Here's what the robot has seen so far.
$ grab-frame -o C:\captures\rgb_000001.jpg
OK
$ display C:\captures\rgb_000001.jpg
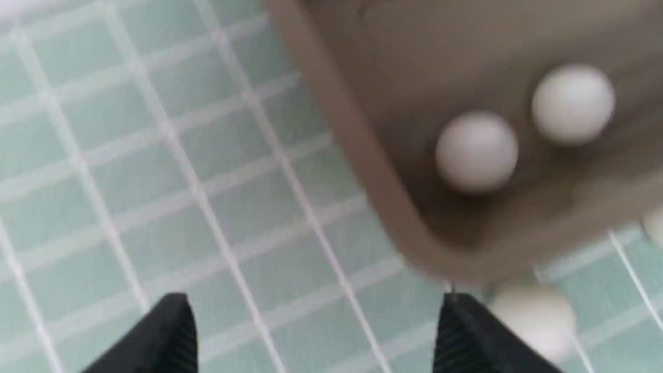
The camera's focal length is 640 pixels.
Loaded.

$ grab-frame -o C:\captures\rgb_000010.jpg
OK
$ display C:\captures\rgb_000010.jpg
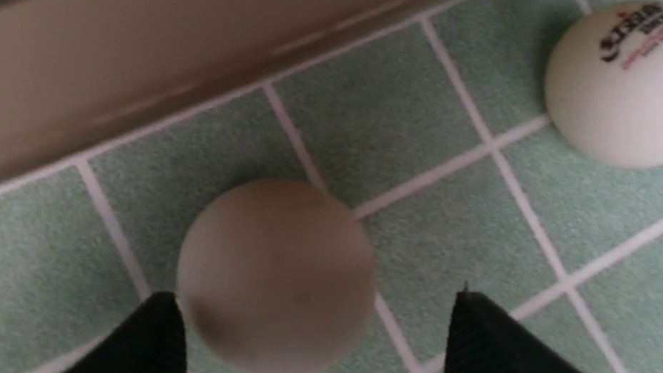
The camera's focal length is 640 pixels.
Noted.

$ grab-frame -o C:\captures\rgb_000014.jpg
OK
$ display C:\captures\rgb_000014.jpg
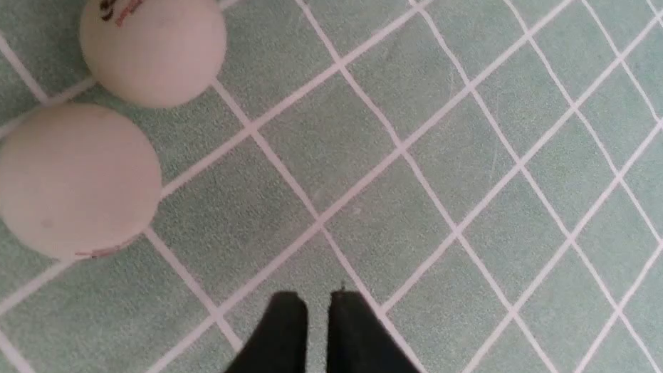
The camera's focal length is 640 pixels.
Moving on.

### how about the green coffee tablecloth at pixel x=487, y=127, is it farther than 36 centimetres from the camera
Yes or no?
no

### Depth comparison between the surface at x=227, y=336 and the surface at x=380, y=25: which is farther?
the surface at x=380, y=25

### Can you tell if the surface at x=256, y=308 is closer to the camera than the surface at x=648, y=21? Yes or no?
yes

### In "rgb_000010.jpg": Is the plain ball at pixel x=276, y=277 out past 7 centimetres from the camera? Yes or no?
yes

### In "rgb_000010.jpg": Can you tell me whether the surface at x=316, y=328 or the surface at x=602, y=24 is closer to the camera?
the surface at x=316, y=328

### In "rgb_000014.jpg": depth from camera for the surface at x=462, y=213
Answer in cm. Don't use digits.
twenty-five centimetres

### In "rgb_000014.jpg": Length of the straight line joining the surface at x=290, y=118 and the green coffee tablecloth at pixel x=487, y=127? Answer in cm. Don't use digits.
nine centimetres

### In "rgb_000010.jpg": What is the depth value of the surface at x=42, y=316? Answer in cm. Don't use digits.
fourteen centimetres

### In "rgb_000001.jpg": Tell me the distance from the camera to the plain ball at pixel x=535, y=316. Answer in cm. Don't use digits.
thirty centimetres

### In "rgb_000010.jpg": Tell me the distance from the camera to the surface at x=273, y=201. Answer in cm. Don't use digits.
thirteen centimetres

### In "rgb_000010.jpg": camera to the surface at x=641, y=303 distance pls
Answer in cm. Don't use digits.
seventeen centimetres

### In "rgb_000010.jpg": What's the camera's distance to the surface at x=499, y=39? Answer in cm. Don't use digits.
eighteen centimetres

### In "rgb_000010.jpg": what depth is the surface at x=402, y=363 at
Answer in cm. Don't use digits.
fifteen centimetres

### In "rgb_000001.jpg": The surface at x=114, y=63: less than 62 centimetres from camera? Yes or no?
yes

